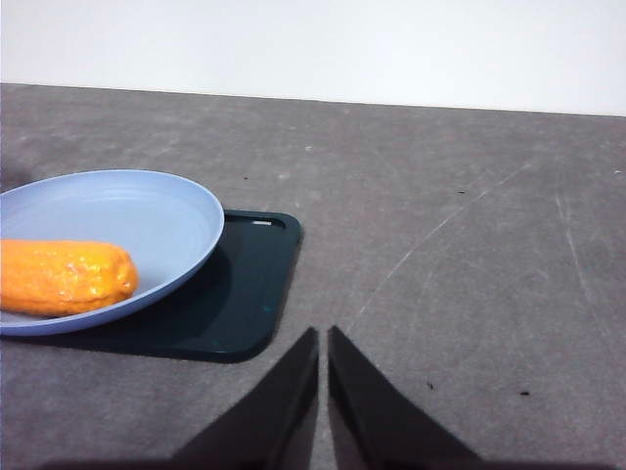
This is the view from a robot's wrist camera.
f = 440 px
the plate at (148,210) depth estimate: 15.2 in
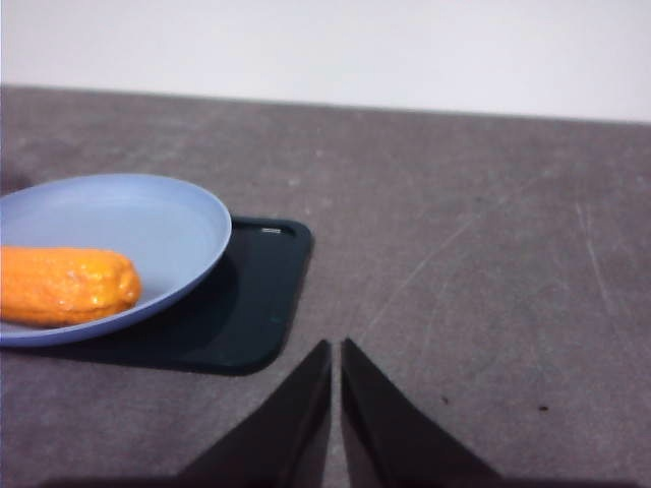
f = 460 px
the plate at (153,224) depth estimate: 14.9 in
